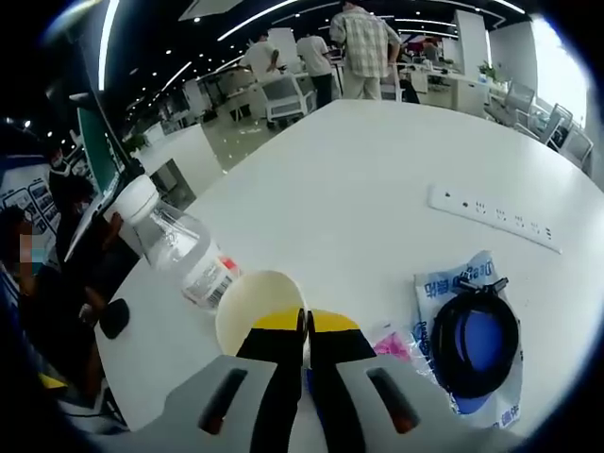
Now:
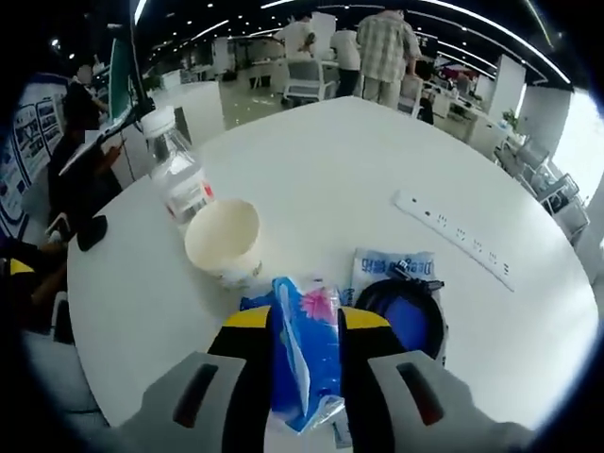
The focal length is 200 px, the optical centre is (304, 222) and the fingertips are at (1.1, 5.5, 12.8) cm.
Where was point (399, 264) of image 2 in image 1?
[462, 276]
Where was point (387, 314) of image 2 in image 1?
[465, 334]
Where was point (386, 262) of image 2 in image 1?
[449, 280]
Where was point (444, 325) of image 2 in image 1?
[516, 320]
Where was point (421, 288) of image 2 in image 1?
[490, 294]
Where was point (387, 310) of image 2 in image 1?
[465, 329]
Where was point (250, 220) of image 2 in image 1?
[288, 292]
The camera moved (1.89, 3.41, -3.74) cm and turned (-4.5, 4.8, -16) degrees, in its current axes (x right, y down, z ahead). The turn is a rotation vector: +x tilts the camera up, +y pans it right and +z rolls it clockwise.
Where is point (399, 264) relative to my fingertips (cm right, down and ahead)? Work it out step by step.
In image 1: (462, 276)
Lens distortion: too large to triangulate
Estimated depth ≈ 20.1 cm
Right of the camera ≈ 10.5 cm
Down from the camera ≈ 4.7 cm
From the fingertips = (right, down, depth) - fingertips = (10.5, 4.7, 20.1) - (1.1, 5.5, 12.8) = (9.4, -0.8, 7.3) cm
Would the fingertips close on that exact spot? no
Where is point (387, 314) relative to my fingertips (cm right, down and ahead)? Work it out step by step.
In image 1: (465, 334)
Lens distortion: too large to triangulate
Estimated depth ≈ 16.6 cm
Right of the camera ≈ 7.9 cm
Down from the camera ≈ 8.8 cm
From the fingertips = (right, down, depth) - fingertips = (7.9, 8.8, 16.6) - (1.1, 5.5, 12.8) = (6.8, 3.3, 3.8) cm
Would the fingertips close on that exact spot? no
